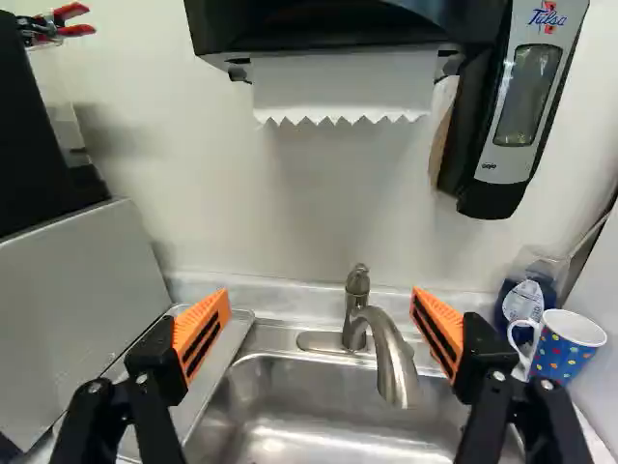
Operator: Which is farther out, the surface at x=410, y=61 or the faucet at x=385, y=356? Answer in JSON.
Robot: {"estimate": "faucet at x=385, y=356"}
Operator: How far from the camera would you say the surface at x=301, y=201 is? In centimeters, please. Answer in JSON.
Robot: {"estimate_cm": 51}
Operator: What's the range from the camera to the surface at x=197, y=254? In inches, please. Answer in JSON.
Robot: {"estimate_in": 24}
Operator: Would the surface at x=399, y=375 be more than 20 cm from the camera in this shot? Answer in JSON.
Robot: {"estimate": true}
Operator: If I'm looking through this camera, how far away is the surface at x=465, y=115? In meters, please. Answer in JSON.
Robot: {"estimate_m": 0.36}
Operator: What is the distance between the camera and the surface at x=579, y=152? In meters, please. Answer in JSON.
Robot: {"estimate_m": 0.39}
